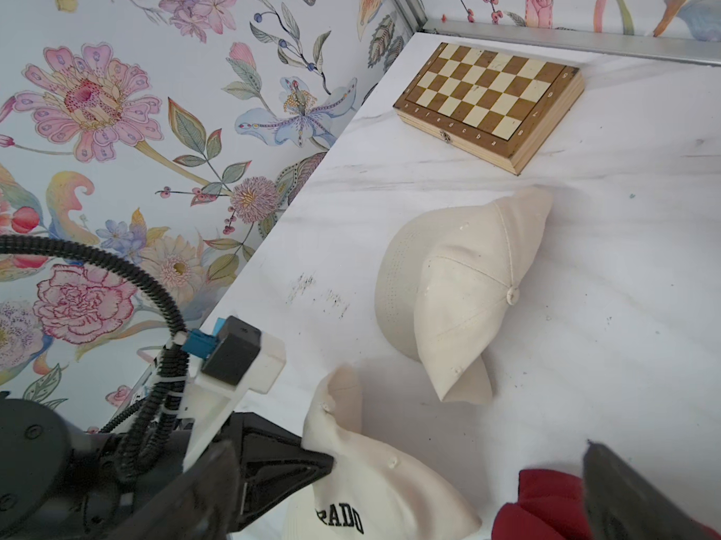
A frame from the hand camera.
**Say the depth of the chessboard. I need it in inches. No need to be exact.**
17

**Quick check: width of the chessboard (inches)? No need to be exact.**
5

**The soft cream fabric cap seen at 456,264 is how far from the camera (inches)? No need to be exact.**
11

